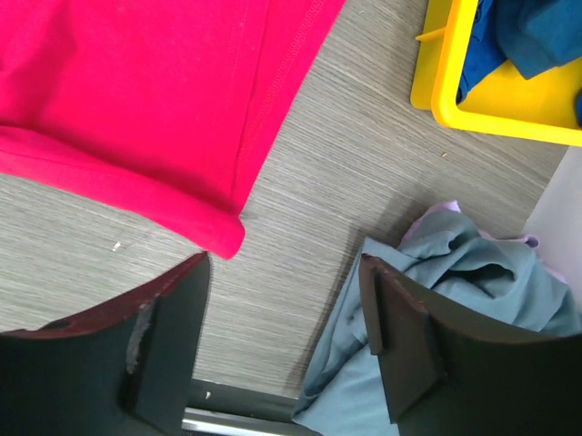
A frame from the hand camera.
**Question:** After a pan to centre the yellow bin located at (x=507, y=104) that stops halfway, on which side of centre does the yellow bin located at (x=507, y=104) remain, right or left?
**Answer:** right

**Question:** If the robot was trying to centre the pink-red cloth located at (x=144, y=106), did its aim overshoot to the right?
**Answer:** yes

